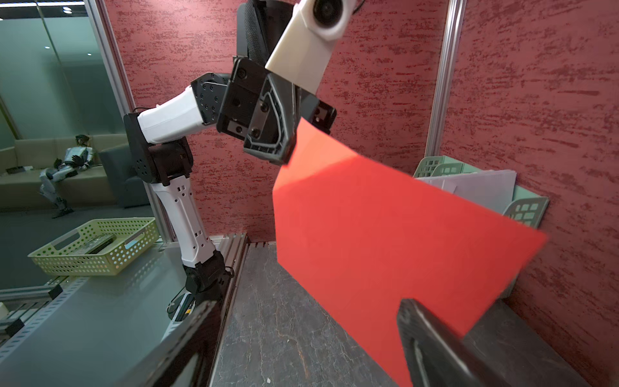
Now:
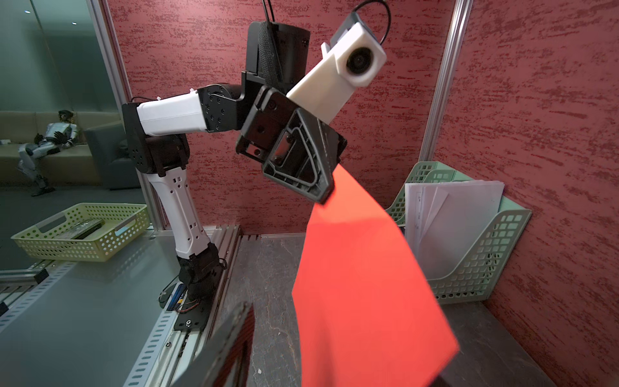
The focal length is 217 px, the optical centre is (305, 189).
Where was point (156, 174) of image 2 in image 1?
[160, 183]
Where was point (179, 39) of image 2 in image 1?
[179, 54]
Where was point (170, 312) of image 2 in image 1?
[178, 322]
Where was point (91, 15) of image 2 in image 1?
[96, 38]
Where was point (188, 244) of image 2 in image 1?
[193, 252]
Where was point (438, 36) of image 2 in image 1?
[436, 30]
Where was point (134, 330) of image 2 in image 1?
[143, 341]
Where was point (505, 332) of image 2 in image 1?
[530, 332]
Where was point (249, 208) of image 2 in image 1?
[254, 215]
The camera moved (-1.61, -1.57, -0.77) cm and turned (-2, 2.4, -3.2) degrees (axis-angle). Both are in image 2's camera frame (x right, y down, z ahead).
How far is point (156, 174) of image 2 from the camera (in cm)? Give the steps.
Same point in image 1: (160, 183)
Lens distortion: small
Without the rotation = (160, 183) rotated by (2, -2.4, 3.2) degrees = (147, 167)
Disparity in x = 147 − 156 = -9 px, too small to triangulate
Estimated depth ≈ 43.7 cm
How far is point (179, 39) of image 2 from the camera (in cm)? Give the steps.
Same point in image 1: (179, 54)
Lens distortion: small, but non-square pixels can throw off triangulation
Estimated depth ≈ 63.1 cm
